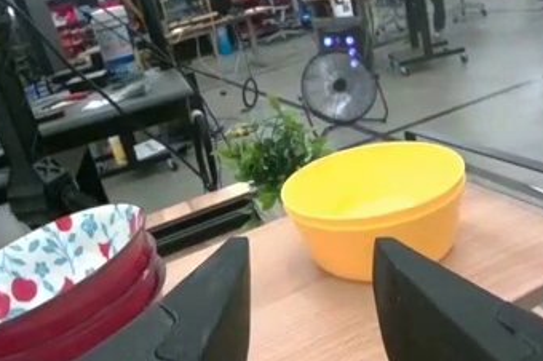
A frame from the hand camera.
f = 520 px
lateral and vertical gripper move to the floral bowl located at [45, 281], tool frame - 15 cm to the left / 13 cm down
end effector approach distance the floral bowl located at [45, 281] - 18 cm
